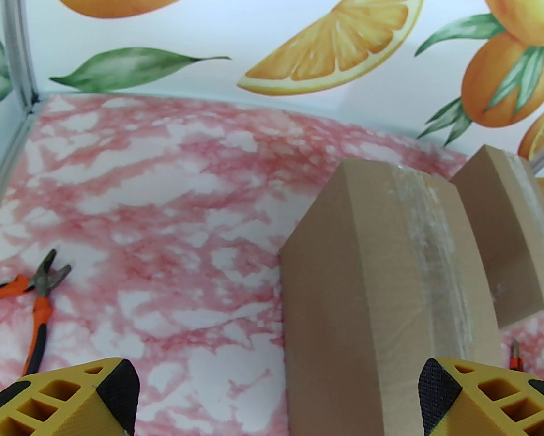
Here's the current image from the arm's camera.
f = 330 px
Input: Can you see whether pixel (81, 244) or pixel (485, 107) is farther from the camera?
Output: Pixel (485, 107) is further.
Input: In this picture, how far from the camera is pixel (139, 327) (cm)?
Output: 29.6 centimeters.
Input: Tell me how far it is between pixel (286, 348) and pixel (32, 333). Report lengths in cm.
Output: Roughly 27.7 centimeters in a straight line.
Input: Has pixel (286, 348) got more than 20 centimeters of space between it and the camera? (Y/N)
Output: Y.
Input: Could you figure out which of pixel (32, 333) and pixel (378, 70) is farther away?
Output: Pixel (378, 70) lies farther out.
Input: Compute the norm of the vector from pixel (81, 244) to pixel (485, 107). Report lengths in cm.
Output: It comes to 73.4 centimeters.
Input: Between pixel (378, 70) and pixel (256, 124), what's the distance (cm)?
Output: approx 22.4 centimeters
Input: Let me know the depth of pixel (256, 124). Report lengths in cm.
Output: Estimated at 48.6 centimeters.
